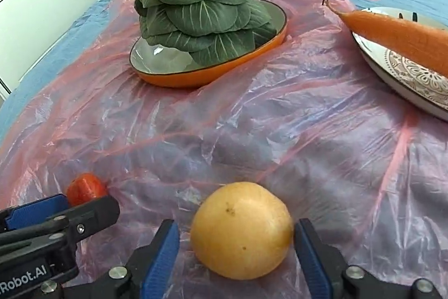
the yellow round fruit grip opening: 4.8 cm
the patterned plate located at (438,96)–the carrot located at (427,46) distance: 5.0 cm
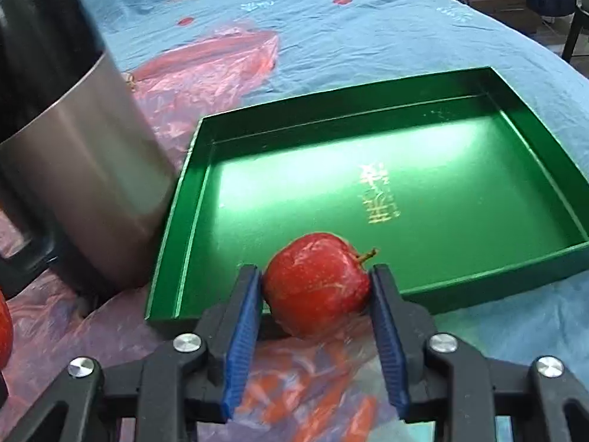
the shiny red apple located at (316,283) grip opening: 3.3 cm
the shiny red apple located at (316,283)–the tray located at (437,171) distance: 20.0 cm
